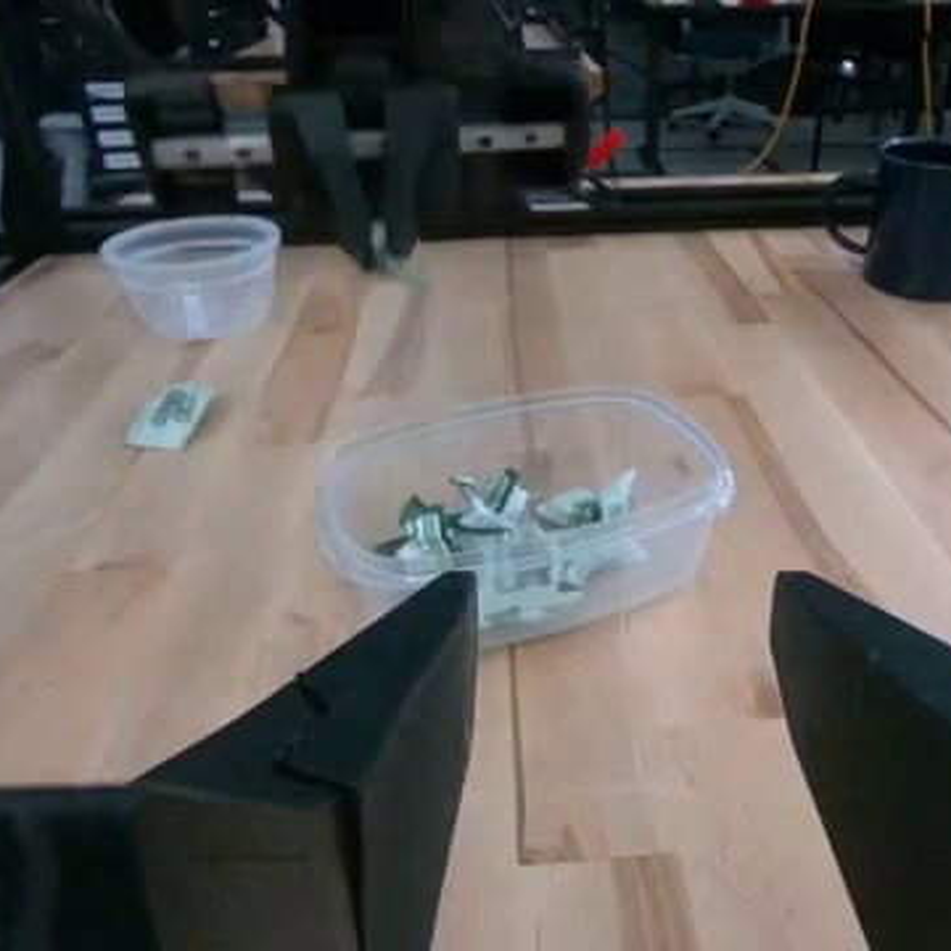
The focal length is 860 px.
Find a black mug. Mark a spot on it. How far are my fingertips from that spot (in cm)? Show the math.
Where the fingertips would meet: at (649, 617), depth ≈ 10.9 cm
Black mug: at (947, 194), depth ≈ 54.5 cm
Ahead = object depth - fingertip depth = 54.5 - 10.9 = 43.6 cm
Right of the fingertips ≈ 23.3 cm
Down from the fingertips ≈ -19.6 cm
Distance = √(ahead² + right² + down²) = √(43.6² + 23.3² + (-19.6)²) = 53.2 cm
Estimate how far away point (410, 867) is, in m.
0.07
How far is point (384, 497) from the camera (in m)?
0.35
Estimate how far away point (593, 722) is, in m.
0.27
